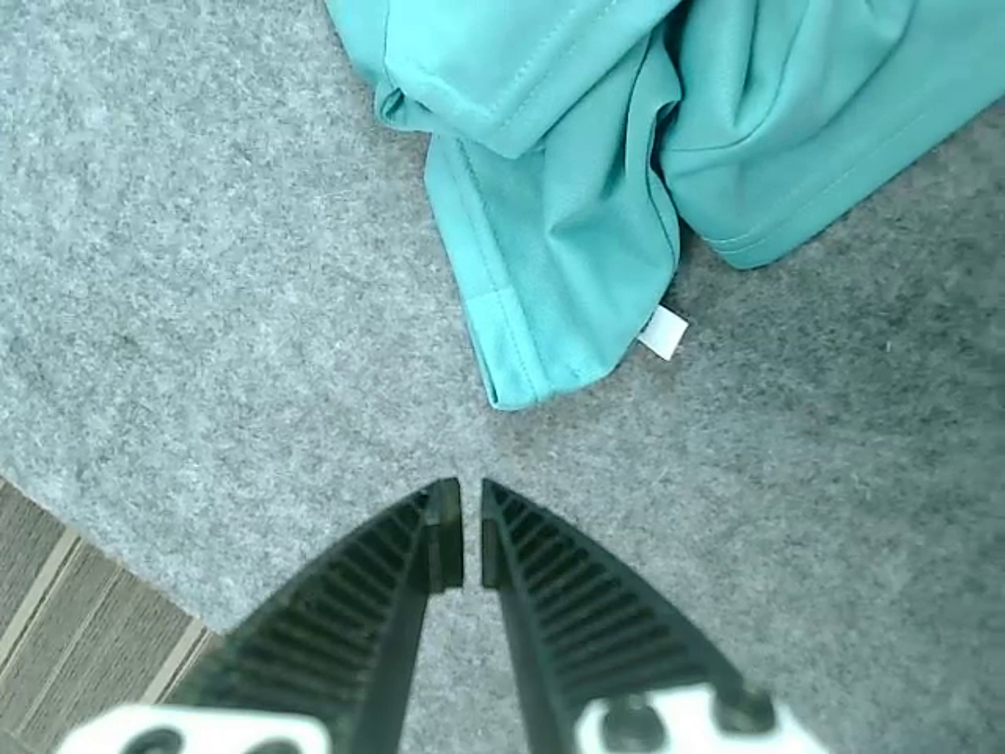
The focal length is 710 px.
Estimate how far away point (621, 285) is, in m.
0.224
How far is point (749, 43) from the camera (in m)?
0.185
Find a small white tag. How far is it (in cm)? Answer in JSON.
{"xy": [661, 336], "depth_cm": 22.5}
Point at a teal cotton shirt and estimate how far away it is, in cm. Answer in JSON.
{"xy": [588, 121], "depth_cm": 19.7}
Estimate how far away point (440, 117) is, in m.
0.210
